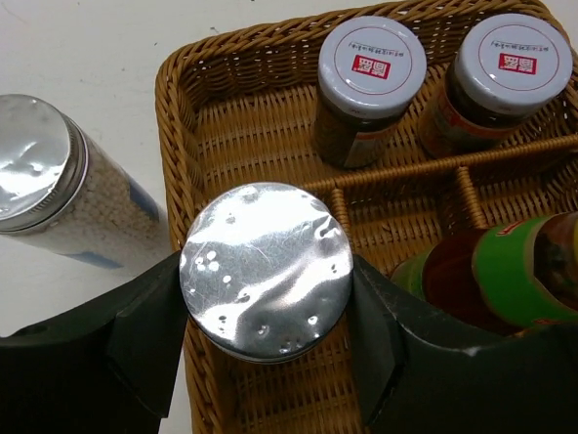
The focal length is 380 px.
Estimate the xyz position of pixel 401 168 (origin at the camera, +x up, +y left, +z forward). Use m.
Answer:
(0.031, -0.072, 0.245)

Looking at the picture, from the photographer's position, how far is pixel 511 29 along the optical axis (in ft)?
0.738

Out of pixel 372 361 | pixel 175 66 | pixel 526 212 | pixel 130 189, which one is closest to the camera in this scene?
pixel 372 361

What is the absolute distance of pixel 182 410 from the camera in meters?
0.107

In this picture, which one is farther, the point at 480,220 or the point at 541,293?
the point at 480,220

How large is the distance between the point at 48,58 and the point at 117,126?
0.100 metres

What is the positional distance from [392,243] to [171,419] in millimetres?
223

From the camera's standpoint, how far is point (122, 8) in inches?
13.91

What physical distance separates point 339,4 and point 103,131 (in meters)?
0.242

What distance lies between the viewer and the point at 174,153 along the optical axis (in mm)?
247

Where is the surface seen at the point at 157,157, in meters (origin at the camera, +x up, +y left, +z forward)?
(0.048, 0.107, 0.311)

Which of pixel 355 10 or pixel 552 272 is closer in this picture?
pixel 552 272

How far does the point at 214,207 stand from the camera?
132mm

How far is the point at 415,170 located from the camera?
0.805ft

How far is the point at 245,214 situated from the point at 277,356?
4.7 cm

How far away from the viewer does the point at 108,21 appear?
0.349 m

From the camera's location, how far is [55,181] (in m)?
0.147

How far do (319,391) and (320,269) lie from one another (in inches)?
6.60

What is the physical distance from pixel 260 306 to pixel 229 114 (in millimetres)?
228

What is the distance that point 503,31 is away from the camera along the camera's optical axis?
225mm

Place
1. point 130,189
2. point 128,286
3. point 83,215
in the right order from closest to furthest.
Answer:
1. point 128,286
2. point 83,215
3. point 130,189

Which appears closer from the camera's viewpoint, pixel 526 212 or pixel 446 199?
pixel 446 199

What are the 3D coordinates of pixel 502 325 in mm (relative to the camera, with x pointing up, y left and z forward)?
(-43, -85, 153)
